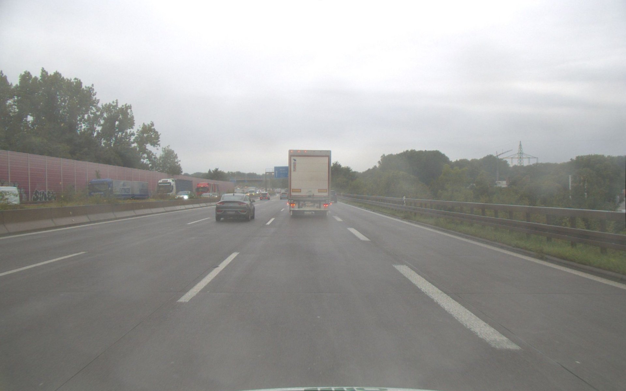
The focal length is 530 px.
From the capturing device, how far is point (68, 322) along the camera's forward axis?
6285mm

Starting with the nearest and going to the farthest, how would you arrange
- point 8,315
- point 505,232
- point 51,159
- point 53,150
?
point 8,315 → point 505,232 → point 51,159 → point 53,150

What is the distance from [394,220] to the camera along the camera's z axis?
30344mm

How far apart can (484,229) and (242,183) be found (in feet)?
52.4

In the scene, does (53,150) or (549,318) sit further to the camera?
(53,150)

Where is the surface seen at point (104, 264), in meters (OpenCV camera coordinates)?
(-4.59, 1.48, 11.32)

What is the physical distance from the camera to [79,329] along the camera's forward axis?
5968 mm

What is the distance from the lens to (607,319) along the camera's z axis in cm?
662

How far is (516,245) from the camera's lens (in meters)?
14.9

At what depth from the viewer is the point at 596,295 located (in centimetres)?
820

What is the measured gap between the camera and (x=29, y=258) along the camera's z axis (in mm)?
12134

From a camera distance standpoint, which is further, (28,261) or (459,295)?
(28,261)

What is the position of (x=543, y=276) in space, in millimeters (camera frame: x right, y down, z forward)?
(4219, 1511, 9873)

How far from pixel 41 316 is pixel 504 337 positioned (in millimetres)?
5502

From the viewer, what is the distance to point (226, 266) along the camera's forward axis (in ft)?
36.6

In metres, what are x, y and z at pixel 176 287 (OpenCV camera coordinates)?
(-2.31, 1.49, 8.58)

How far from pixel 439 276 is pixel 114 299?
19.0 ft

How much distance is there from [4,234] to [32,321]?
13.6 m

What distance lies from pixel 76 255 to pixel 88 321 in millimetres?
7154

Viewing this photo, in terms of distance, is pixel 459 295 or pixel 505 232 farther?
pixel 505 232

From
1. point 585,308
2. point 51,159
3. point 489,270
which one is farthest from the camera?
point 51,159

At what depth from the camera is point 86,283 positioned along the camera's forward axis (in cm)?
892

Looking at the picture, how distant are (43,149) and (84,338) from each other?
7472cm
